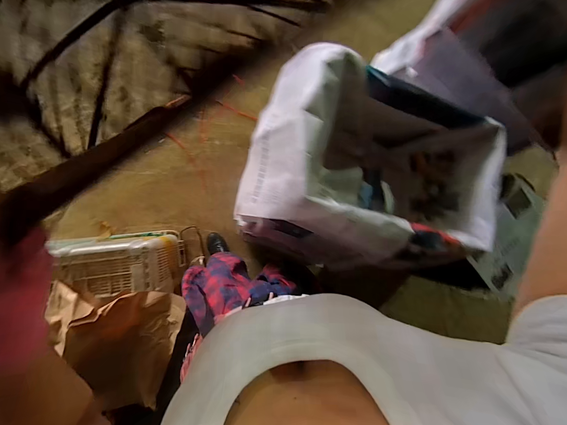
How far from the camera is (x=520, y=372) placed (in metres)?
0.15

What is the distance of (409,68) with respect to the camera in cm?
89.9

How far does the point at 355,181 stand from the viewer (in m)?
0.70

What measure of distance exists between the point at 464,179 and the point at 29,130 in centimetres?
83.6

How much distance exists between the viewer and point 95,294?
3.200 ft

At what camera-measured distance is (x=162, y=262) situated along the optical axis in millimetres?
1065

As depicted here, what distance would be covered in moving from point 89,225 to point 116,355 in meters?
0.69

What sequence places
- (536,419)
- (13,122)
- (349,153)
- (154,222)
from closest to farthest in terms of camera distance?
(536,419) < (13,122) < (349,153) < (154,222)

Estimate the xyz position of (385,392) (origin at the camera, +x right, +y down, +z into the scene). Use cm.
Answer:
(7.0, 12.5, 18.0)

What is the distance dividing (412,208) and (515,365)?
2.132 feet

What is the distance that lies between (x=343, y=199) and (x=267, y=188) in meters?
0.28

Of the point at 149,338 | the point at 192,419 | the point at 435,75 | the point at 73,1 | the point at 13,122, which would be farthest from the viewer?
the point at 149,338

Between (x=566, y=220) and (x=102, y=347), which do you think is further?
(x=102, y=347)

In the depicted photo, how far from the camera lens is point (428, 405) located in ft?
0.55

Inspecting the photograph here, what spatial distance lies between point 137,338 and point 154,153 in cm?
91.8

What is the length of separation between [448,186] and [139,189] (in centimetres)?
140.9

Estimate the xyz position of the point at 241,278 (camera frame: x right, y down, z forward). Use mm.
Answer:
(-119, 184, 727)

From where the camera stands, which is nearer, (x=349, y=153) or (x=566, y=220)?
(x=566, y=220)

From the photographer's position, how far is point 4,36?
30.3cm

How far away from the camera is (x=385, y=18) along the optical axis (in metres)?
1.88

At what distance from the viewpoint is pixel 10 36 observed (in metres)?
0.30

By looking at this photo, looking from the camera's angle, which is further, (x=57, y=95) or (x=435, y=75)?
(x=435, y=75)

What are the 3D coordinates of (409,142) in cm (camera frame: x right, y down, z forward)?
(35.9, -20.1, 74.4)
